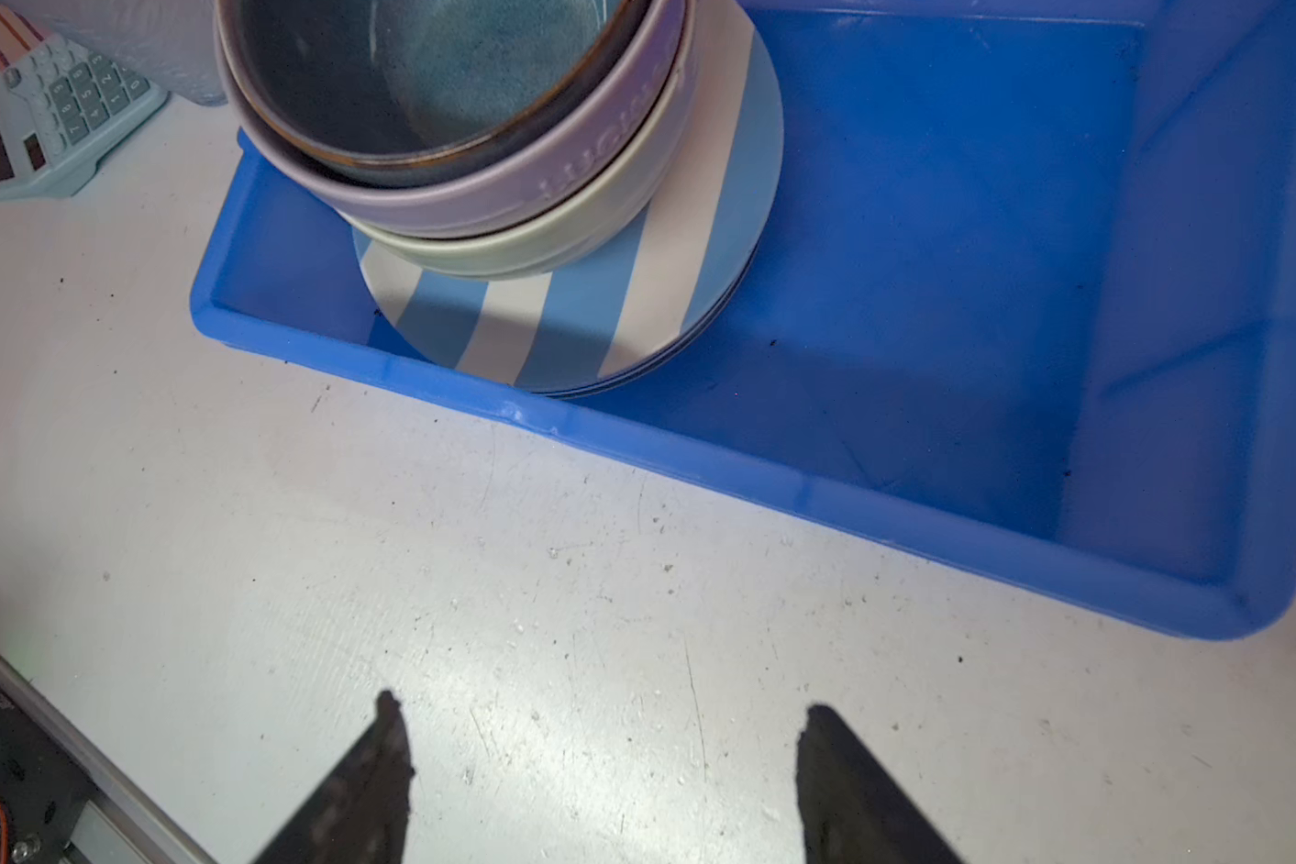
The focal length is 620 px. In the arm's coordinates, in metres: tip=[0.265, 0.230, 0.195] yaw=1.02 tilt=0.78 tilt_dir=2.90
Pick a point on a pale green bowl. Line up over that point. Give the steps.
Pale green bowl: pixel (521, 250)
Where the gripper would land: (722, 626)
Gap right in the image ≈ -0.048 m
Gap up in the image ≈ 0.120 m
Image right, in the arm's axes = (cos(yaw), sin(yaw)) = (cos(1.02), sin(1.02)) = (0.523, 0.852)
Image up, in the arm's axes = (-sin(yaw), cos(yaw)) = (-0.852, 0.523)
Move = gap right * image right + gap up * image up = -0.048 * (0.523, 0.852) + 0.120 * (-0.852, 0.523) = (-0.127, 0.022) m
New position = tip + move = (0.265, 0.230) + (-0.127, 0.022) = (0.138, 0.252) m
Length of the move = sqrt((-0.127)^2 + 0.022^2) = 0.129 m
Lined up already (within 0.02 m)? 0.129 >= 0.02, so no
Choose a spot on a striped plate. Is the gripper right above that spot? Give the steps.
Striped plate: pixel (617, 307)
Where the gripper would land: (722, 626)
Gap right in the image ≈ -0.031 m
Gap up in the image ≈ 0.122 m
Image right, in the arm's axes = (cos(yaw), sin(yaw)) = (cos(1.02), sin(1.02)) = (0.523, 0.852)
Image up, in the arm's axes = (-sin(yaw), cos(yaw)) = (-0.852, 0.523)
Move = gap right * image right + gap up * image up = -0.031 * (0.523, 0.852) + 0.122 * (-0.852, 0.523) = (-0.120, 0.037) m
New position = tip + move = (0.265, 0.230) + (-0.120, 0.037) = (0.145, 0.267) m
Length of the move = sqrt((-0.120)^2 + 0.037^2) = 0.126 m
Lined up (within 0.02 m)? 0.126 >= 0.02, so no
